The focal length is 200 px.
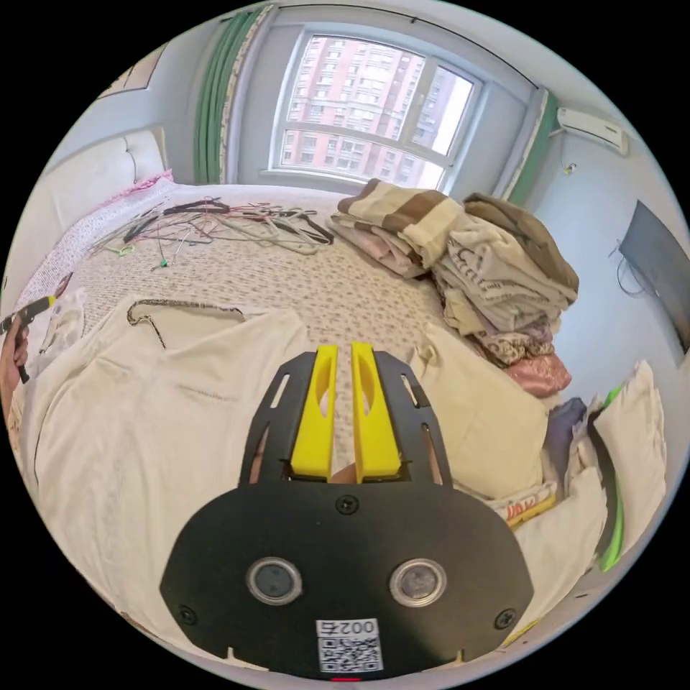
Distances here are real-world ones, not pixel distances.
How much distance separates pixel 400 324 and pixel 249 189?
1.266 metres

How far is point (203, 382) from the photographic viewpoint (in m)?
0.268

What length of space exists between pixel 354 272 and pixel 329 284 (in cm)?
10.2

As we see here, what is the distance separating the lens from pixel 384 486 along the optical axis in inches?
1.92

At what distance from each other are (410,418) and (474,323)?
482mm

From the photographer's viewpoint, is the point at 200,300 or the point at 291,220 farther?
the point at 291,220

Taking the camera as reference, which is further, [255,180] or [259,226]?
[255,180]

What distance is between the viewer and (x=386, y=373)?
9.4 centimetres

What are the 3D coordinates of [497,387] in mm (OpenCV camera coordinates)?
(235, 58, 259)

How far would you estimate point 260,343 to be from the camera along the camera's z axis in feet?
1.066

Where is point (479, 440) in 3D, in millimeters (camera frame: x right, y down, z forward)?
(188, 130, 234)

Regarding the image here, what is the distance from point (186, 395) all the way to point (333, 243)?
1.962ft

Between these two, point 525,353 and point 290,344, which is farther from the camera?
point 525,353

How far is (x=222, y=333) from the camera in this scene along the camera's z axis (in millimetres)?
300

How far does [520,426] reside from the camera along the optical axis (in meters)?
0.236

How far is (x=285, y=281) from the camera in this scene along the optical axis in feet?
1.500

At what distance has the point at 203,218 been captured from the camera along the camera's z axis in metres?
0.605

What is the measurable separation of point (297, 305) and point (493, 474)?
0.468 meters

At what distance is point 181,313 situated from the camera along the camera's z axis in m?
0.334

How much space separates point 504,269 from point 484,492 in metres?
0.404

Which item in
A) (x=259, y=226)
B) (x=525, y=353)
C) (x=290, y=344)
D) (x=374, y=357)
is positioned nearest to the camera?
(x=374, y=357)

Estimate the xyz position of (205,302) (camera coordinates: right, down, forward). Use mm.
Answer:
(-303, -102, 362)

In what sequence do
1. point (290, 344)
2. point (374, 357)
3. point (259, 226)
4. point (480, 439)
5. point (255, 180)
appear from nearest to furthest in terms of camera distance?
1. point (374, 357)
2. point (480, 439)
3. point (290, 344)
4. point (259, 226)
5. point (255, 180)
